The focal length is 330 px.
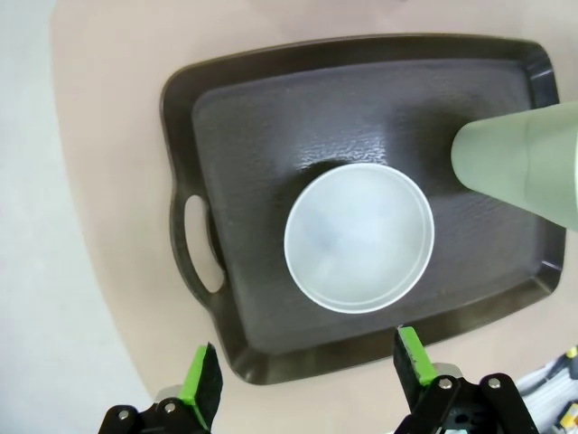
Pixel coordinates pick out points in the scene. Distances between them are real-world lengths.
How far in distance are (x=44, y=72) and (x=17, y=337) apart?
0.282 meters

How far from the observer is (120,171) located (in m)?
0.246

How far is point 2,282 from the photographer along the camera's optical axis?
24.9 cm

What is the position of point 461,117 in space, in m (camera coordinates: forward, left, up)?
(0.274, -0.171, 0.103)

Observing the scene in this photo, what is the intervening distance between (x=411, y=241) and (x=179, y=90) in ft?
0.764

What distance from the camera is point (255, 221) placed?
0.273m

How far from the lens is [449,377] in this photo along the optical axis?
0.293 feet

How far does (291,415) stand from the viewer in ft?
1.126

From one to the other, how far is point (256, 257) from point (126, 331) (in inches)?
5.82

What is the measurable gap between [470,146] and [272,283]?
21.0 cm

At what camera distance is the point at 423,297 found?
0.315 meters

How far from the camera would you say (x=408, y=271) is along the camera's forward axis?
0.280 meters

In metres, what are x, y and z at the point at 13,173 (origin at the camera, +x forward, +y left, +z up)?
(0.228, 0.250, 0.047)

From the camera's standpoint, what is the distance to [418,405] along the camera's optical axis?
0.081m
